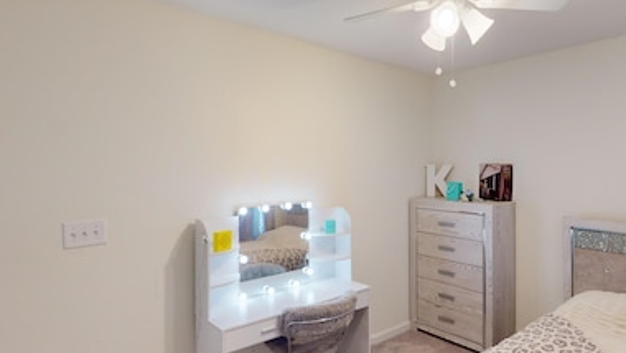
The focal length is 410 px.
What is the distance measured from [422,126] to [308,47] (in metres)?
1.36

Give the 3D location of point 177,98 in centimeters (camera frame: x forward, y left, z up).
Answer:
(250, 75, 43)

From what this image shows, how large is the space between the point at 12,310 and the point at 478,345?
9.68 ft

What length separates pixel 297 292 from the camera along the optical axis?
276cm

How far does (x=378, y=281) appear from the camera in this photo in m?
3.41

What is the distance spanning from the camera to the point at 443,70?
11.8 ft

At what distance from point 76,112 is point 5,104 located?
10.3 inches

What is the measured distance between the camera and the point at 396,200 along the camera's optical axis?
3.57 meters

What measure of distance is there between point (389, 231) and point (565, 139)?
5.12ft

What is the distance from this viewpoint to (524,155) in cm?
310

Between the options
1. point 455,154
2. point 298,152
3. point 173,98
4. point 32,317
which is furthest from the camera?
point 455,154

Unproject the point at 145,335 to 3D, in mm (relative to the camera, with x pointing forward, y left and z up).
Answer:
(2339, 911, -892)

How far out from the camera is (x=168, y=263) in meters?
2.44

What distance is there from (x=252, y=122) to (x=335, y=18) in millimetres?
818

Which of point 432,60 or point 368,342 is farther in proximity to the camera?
point 432,60

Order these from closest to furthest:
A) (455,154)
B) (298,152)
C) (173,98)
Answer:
(173,98) < (298,152) < (455,154)

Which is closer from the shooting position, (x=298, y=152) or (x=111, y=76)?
(x=111, y=76)

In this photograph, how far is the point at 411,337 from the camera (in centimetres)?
343

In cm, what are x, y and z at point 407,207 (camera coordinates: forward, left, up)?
(365, -88, -28)

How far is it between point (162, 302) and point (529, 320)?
8.79 feet

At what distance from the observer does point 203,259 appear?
240 cm

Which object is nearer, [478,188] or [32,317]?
[32,317]

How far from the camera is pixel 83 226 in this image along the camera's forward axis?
2196mm
